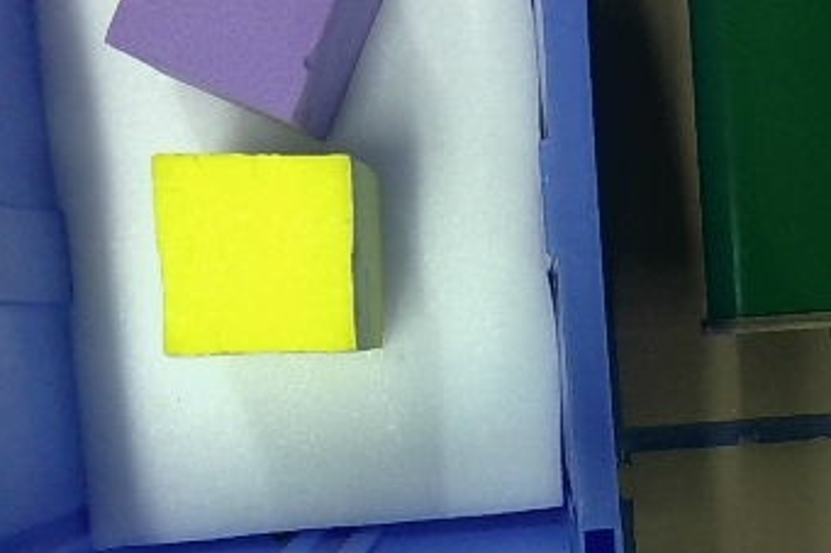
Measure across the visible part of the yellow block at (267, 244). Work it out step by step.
Actual span: about 5.9 cm
Edge pixels: (266, 157), (270, 352)
Span in the image = sqrt((270 - 266)^2 + (352 - 157)^2) = 195 px
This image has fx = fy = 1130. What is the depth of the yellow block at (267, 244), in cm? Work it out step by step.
Distance = focal length * actual span / span in the image = 1130 * 5.9 / 195 = 34.2 cm
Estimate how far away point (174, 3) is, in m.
0.339
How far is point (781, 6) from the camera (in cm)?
35.6
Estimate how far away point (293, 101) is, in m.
0.343
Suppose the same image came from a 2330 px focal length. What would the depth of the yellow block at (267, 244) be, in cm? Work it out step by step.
Distance = focal length * actual span / span in the image = 2330 * 5.9 / 195 = 70.5 cm
